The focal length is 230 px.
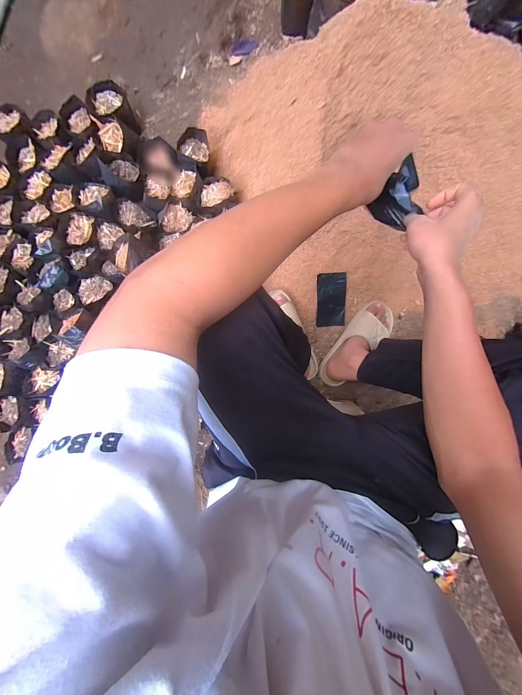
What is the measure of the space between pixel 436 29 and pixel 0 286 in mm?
1180

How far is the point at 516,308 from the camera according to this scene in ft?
2.137

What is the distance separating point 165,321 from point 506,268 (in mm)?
895

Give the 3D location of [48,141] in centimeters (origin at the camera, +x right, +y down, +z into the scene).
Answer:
(-59.2, -57.6, 65.3)

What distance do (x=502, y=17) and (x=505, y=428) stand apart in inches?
38.58

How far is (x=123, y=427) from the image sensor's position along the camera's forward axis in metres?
0.119

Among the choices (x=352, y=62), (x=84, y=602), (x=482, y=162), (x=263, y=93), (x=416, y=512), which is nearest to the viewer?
(x=84, y=602)

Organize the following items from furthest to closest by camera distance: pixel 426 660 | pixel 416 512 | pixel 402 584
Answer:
pixel 416 512 → pixel 402 584 → pixel 426 660

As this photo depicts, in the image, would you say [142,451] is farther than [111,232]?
No

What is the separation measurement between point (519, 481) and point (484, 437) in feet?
0.150

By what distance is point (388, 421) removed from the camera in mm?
357

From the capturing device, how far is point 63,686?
0.082 metres

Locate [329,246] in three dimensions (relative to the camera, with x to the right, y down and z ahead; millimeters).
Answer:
(189, -281, 647)

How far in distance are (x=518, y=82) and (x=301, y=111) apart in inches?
16.48

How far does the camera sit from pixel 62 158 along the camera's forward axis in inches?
25.70

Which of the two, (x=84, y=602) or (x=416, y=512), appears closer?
(x=84, y=602)

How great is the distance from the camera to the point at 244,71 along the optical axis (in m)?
0.715

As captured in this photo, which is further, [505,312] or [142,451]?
[505,312]

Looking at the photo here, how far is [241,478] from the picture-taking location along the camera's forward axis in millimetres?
333

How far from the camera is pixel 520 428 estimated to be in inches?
11.75

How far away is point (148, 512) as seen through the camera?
0.125 m

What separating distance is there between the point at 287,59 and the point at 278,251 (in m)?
0.788

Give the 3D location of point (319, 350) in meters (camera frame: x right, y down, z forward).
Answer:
(0.173, 0.010, 0.694)
